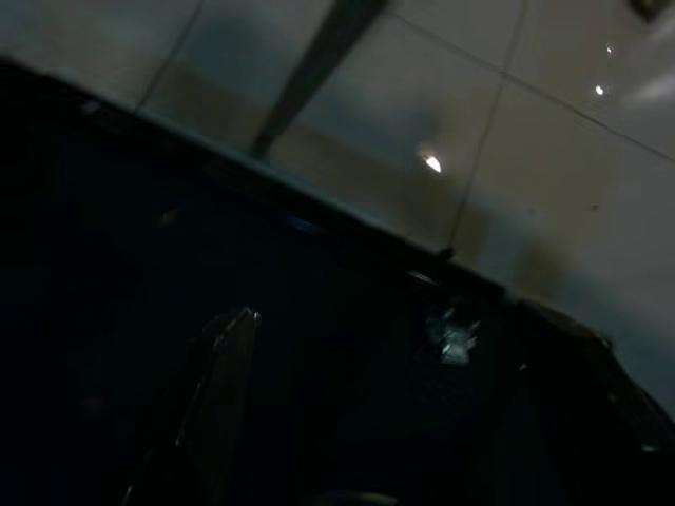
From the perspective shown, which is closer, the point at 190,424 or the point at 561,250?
the point at 190,424

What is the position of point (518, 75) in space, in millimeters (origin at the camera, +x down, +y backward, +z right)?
(-348, -844, 348)

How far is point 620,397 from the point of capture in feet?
0.237

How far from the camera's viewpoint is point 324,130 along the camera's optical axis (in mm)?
701

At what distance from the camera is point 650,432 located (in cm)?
6.6

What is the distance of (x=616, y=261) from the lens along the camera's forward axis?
2.760 ft

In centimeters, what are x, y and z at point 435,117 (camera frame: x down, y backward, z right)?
(-24.6, -78.7, 17.1)

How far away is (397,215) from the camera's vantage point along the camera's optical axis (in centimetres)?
72.0

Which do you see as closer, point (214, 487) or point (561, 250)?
point (214, 487)

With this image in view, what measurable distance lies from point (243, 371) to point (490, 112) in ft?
2.741

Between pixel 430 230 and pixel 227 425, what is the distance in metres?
0.677

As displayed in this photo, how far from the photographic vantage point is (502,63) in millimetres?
838

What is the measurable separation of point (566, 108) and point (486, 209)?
0.297 m

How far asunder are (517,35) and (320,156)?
503mm

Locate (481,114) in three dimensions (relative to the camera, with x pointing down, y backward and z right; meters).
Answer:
(-0.260, -0.811, 0.264)

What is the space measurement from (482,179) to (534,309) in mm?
737

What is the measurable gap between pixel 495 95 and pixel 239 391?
2.830 feet

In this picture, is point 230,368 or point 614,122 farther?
point 614,122

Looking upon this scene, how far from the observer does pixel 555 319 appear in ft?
0.313

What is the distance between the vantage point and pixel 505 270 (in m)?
0.766

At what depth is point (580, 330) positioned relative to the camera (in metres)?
0.088
